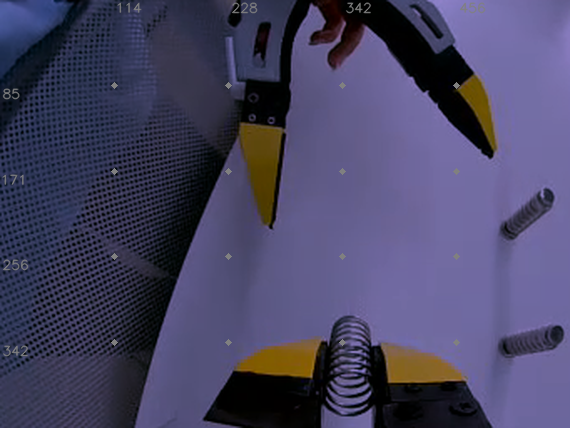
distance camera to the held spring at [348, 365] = 0.104 meters
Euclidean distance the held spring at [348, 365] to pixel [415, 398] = 0.029 meters
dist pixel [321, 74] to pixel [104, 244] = 0.239 meters
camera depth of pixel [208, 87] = 0.298 meters
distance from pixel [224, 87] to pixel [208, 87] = 0.019 meters
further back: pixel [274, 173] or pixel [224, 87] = pixel [224, 87]
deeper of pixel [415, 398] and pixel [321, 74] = pixel [321, 74]
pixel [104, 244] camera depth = 0.232 meters
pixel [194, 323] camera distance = 0.225 meters
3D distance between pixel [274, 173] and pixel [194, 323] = 0.124 meters
